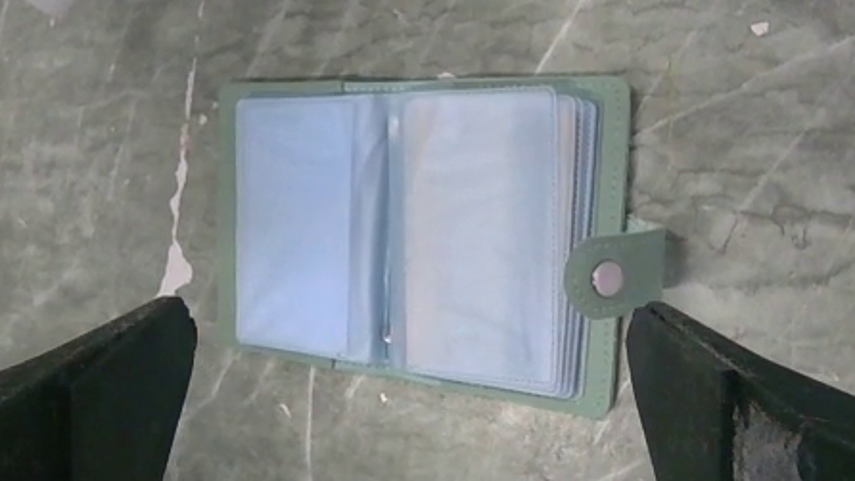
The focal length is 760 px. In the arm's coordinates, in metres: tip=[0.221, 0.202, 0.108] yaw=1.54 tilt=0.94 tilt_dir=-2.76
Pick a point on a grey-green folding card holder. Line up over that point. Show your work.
Grey-green folding card holder: at (622, 251)
Where the gripper would land: (573, 266)
Error right in the picture ≈ 0.021 m
Error up in the picture ≈ 0.007 m
Picture right, in the arm's axes = (cos(yaw), sin(yaw)) = (cos(1.54), sin(1.54)) = (0.031, 1.000)
Picture up, in the arm's axes = (-sin(yaw), cos(yaw)) = (-1.000, 0.031)
Move = error right · picture right + error up · picture up = 0.021 · (0.031, 1.000) + 0.007 · (-1.000, 0.031) = (-0.006, 0.021) m
Target = tip + move = (0.221, 0.202) + (-0.006, 0.021) = (0.215, 0.223) m
Distance to move = √((-0.006)² + 0.021²) = 0.022 m
Lined up before the move (within 0.02 m)? 0.022 ≥ 0.02, so no
